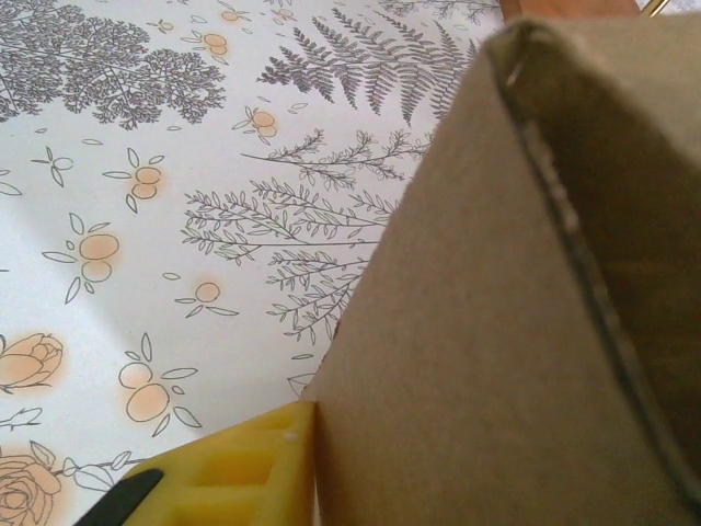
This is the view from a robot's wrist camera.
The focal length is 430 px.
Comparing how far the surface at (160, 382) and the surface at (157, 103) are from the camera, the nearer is the surface at (160, 382).
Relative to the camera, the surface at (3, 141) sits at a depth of 6.5 in.
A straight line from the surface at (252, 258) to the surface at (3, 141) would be 4.2 in long.
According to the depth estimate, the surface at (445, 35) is 11.2 in from the camera.
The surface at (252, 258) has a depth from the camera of 6.7 in.
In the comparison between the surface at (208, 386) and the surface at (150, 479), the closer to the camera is the surface at (150, 479).
